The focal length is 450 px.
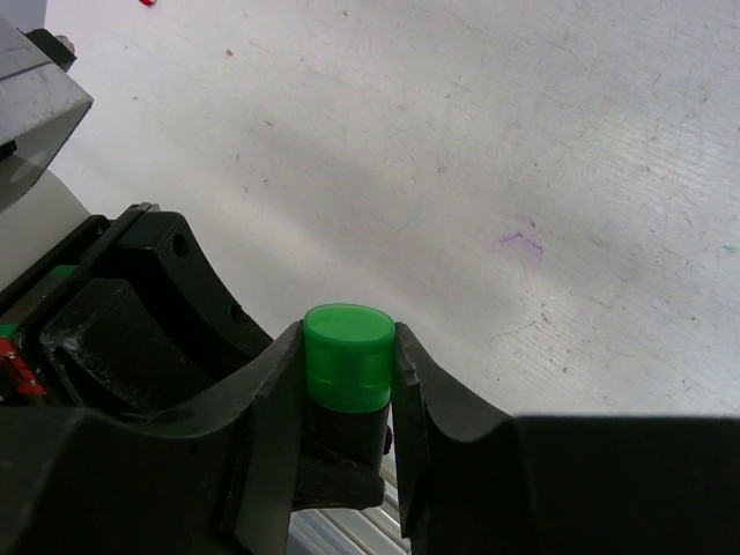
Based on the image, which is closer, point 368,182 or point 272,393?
point 272,393

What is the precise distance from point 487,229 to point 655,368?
0.122m

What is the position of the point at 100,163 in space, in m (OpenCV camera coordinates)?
(-0.272, -0.121, 0.451)

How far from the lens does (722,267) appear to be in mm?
228

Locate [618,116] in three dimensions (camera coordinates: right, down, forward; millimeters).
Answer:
(132, -90, 239)

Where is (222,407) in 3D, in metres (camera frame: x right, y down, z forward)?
(-0.027, 0.022, 0.081)

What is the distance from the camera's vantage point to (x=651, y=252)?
24.2cm

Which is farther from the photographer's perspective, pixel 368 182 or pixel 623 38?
pixel 368 182

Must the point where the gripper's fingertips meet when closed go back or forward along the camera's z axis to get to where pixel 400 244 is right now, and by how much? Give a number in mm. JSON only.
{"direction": "forward", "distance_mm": 161}

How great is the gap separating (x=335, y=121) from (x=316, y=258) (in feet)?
0.328

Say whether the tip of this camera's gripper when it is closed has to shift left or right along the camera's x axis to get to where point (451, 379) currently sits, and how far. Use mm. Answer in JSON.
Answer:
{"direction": "right", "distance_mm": 24}

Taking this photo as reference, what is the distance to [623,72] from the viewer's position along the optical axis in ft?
0.770

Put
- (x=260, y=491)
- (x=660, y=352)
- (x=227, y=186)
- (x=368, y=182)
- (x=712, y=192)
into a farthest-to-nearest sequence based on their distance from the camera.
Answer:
(x=227, y=186) → (x=368, y=182) → (x=660, y=352) → (x=712, y=192) → (x=260, y=491)

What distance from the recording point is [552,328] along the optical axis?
27.2 cm

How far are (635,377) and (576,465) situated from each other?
264mm

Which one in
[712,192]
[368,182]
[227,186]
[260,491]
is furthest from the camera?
[227,186]

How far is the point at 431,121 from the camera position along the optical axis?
287 mm

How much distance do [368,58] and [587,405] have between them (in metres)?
0.261

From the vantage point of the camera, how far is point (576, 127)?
24.9cm

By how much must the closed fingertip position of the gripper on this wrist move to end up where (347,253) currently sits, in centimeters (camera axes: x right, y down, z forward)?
(-1.0, -3.9, 18.3)

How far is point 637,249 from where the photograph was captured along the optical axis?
245 millimetres

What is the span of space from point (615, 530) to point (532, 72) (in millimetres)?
274

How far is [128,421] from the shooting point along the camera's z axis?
0.122 metres

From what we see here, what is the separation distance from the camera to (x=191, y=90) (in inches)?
14.89

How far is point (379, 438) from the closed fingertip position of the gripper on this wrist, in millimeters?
40

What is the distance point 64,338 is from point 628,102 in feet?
0.879

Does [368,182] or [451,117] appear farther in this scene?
[368,182]
